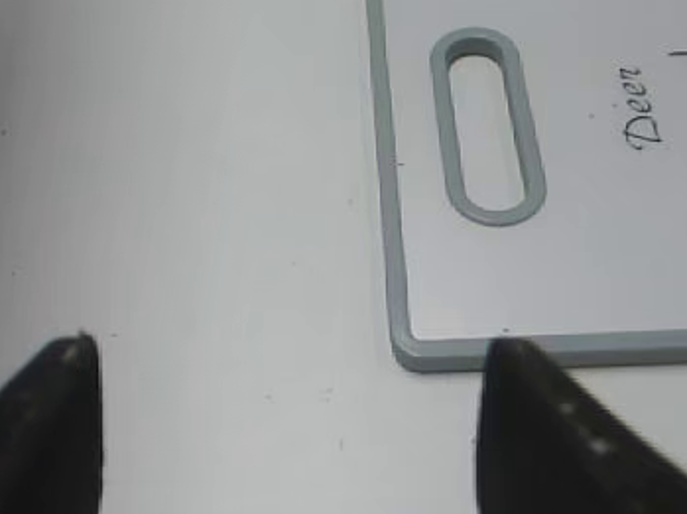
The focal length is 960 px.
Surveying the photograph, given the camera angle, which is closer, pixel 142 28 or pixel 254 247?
pixel 254 247

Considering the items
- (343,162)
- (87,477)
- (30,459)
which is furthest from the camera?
(343,162)

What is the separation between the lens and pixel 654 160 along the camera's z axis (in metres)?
0.40

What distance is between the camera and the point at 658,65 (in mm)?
430

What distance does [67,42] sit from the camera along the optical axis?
0.47 m

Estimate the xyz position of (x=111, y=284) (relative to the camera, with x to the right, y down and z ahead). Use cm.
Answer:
(-9.4, 1.1, 38.9)

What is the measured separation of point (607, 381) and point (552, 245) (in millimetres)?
55

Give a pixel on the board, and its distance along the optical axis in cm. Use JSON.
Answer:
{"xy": [560, 304], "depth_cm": 36.9}

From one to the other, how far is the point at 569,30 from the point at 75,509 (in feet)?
1.27

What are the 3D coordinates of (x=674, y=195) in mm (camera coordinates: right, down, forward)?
(129, -25, 392)

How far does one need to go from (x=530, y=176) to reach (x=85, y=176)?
19.1 centimetres

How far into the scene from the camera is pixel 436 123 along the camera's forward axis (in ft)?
1.38

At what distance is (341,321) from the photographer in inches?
14.78

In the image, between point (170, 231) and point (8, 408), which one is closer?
point (8, 408)

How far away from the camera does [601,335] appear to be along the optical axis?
36.1 cm

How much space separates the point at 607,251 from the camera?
380mm

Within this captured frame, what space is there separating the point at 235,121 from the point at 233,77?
0.03 metres

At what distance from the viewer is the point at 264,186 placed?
41.3cm
